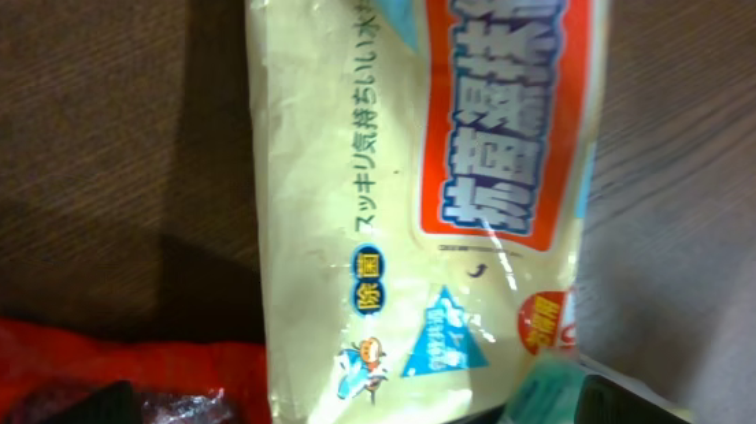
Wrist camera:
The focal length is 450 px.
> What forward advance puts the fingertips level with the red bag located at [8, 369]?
0.013 metres
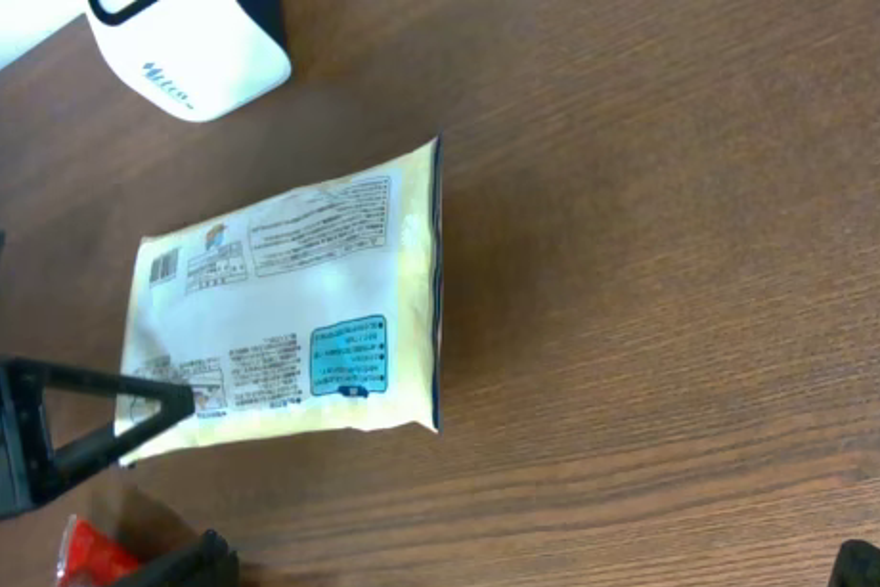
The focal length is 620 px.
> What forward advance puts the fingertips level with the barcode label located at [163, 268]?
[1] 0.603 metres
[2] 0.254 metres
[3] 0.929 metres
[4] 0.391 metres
[2] 0.254 metres
